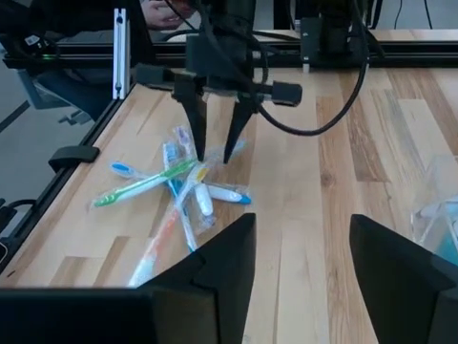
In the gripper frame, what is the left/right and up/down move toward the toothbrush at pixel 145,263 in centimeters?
13.9 cm left, 13.6 cm down.
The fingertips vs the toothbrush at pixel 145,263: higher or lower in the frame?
Higher.
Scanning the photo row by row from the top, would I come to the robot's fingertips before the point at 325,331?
Yes.
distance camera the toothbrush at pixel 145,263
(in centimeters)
About 30.7 cm.
